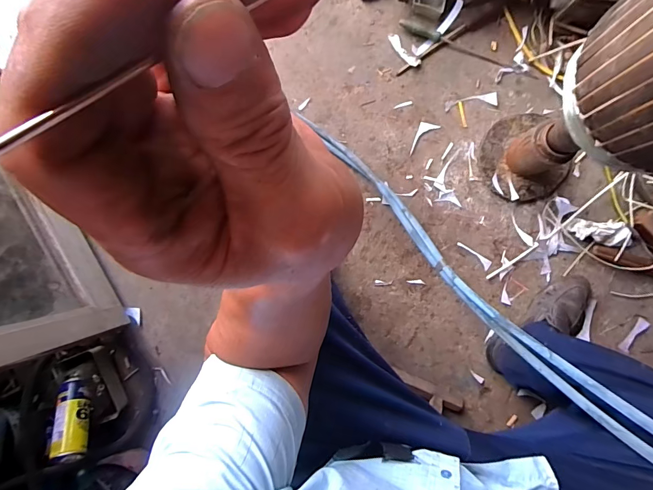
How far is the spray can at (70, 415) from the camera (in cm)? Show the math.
Opposite edges: (78, 368), (65, 462)
Real size: about 22.0 cm
Apparent size = sqrt((78 - 65)^2 + (462 - 368)^2) = 95 px
Focal length: about 370 px
Depth = focal length * real size / apparent size = 370 * 22.0 / 95 = 85.7 cm
